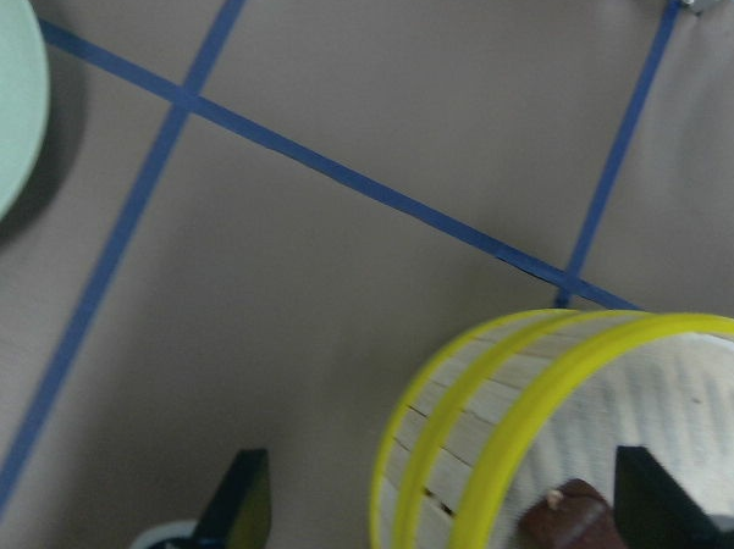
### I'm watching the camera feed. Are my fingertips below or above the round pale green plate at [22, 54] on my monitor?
below

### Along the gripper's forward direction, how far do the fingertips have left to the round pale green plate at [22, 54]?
12.2 cm

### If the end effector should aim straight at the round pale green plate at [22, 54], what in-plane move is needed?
18.9 cm left, then 14.3 cm up

